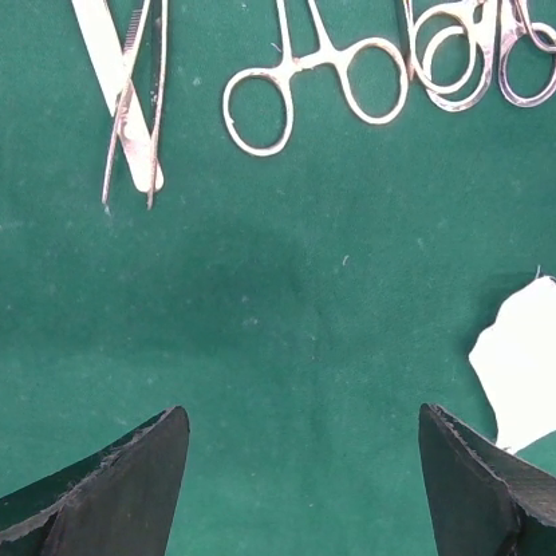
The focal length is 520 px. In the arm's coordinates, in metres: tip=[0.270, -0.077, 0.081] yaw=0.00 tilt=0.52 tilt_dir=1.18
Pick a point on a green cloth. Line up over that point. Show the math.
Green cloth: at (299, 295)
Going straight down, the gripper lands at: (275, 329)
Gap right in the picture ~ 0.010 m
Gap up in the picture ~ 0.014 m
Picture right, in the arm's axes = (cos(yaw), sin(yaw)) = (cos(0.00), sin(0.00)) = (1.000, 0.000)
Picture up, in the arm's axes = (-sin(yaw), cos(yaw)) = (0.000, 1.000)
Move = gap right * picture right + gap up * picture up = 0.010 * (1.000, 0.000) + 0.014 * (0.000, 1.000) = (0.010, 0.014) m
New position = tip + move = (0.270, -0.077) + (0.010, 0.014) = (0.280, -0.063) m
Distance to move = sqrt(0.010**2 + 0.014**2) = 0.017 m
Lined up before moving (within 0.02 m)? 0.017 < 0.02, so yes
